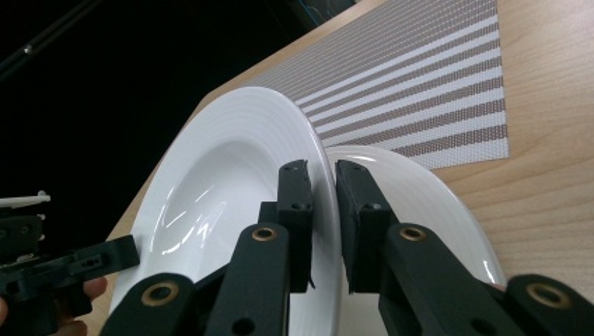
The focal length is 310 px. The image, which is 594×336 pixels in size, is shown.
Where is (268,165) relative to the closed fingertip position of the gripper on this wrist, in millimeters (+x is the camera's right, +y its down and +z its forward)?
(-24, -8, 52)

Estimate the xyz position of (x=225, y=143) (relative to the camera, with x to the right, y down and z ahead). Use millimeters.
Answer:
(-44, -15, 188)

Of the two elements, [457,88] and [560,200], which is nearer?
[560,200]

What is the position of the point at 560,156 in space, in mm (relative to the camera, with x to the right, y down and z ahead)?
(135, -6, 155)

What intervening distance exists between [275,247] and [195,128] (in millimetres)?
163

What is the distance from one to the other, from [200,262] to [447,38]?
0.911 feet

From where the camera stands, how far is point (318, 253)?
0.09 meters

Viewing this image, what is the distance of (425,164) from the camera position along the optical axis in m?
0.20

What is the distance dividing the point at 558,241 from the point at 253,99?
16.0 centimetres

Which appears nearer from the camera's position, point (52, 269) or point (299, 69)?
point (52, 269)

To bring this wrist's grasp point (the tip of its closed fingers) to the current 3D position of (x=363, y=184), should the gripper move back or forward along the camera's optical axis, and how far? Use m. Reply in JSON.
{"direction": "back", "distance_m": 0.025}

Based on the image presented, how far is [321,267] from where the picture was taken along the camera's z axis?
86 mm

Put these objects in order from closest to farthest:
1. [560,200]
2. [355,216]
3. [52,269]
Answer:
[355,216], [560,200], [52,269]

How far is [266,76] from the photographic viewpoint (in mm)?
545

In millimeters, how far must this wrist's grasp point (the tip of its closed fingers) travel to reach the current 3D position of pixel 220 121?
103

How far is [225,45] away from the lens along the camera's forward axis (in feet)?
4.85

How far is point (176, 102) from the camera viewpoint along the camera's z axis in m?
1.37

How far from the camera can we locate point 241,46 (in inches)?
59.05

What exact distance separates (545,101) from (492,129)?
0.101ft

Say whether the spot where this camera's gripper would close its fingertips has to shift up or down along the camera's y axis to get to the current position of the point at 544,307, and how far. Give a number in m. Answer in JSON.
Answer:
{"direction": "down", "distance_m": 0.017}

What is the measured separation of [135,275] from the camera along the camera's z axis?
215 mm

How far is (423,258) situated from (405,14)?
364 millimetres

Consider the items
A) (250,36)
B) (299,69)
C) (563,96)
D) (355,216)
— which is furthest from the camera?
(250,36)

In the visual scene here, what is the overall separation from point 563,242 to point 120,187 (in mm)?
1365

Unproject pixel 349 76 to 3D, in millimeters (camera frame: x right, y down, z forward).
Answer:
(61, -104, 347)

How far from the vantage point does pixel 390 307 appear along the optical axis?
0.07 m

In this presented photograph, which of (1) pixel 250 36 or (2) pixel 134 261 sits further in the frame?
(1) pixel 250 36
